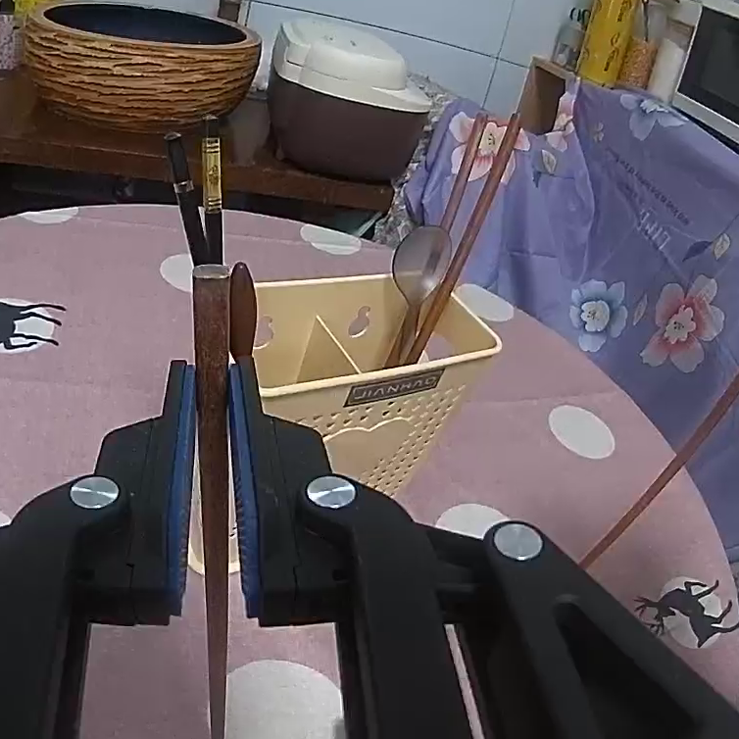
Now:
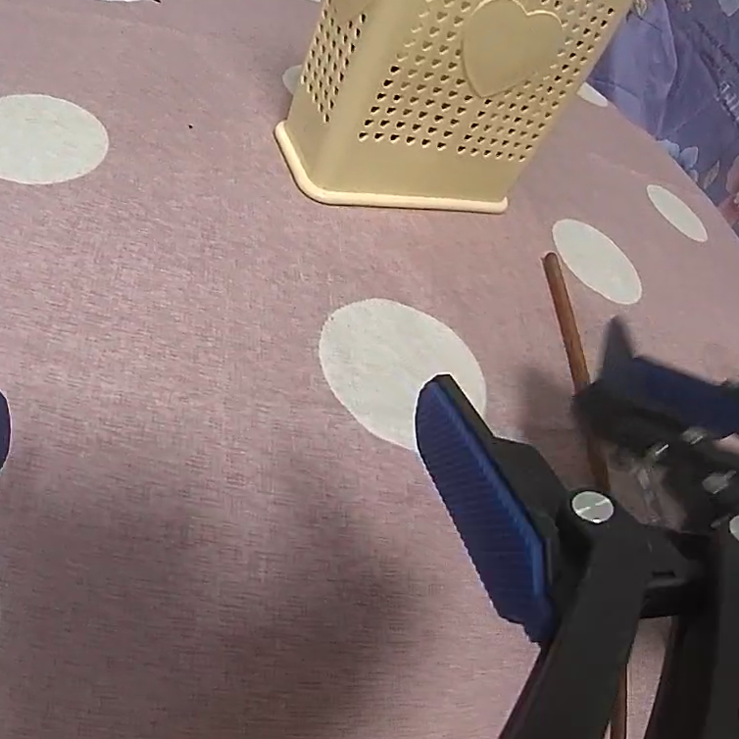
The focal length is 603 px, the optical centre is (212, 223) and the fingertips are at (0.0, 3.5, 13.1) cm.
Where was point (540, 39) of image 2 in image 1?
[387, 438]
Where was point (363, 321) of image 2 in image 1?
[243, 683]
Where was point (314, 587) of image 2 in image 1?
out of view
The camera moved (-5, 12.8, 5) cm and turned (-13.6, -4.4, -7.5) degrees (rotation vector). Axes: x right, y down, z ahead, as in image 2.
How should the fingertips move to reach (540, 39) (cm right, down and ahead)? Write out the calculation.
Same point in image 1: (387, 438)
Lens distortion: too large to triangulate
Depth ≈ 22.8 cm
Right of the camera ≈ 14.4 cm
Down from the camera ≈ -8.1 cm
Offset = (right, down, depth) − fingertips = (14.4, -8.1, 22.8) − (0.0, 3.5, 13.1) = (14.4, -11.6, 9.7) cm
Would closing now pinch that exact spot? no
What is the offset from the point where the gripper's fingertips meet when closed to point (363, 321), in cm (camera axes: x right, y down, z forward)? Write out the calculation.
Same point in image 1: (243, 683)
Lens distortion: too large to triangulate
Depth ≈ 22.9 cm
Right of the camera ≈ 5.9 cm
Down from the camera ≈ 3.8 cm
Offset = (right, down, depth) − fingertips = (5.9, 3.8, 22.9) − (0.0, 3.5, 13.1) = (5.9, 0.3, 9.8) cm
Would closing now pinch that exact spot? no
